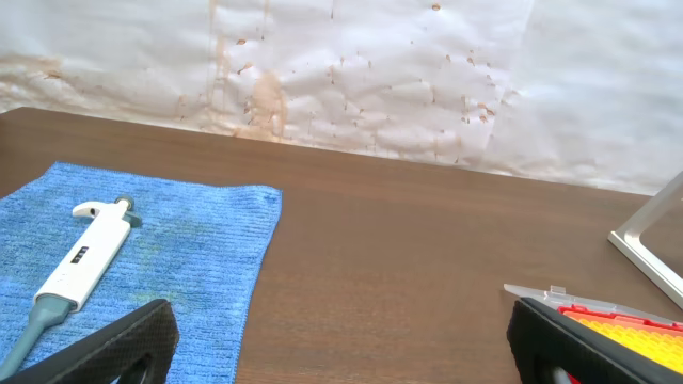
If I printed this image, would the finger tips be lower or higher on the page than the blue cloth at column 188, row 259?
Lower.

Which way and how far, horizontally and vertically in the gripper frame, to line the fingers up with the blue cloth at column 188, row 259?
Left by 6.1 in, down by 5.3 in.

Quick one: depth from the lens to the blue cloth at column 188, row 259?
Approx. 13.2 in.

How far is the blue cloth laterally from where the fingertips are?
Left by 6.1 in.

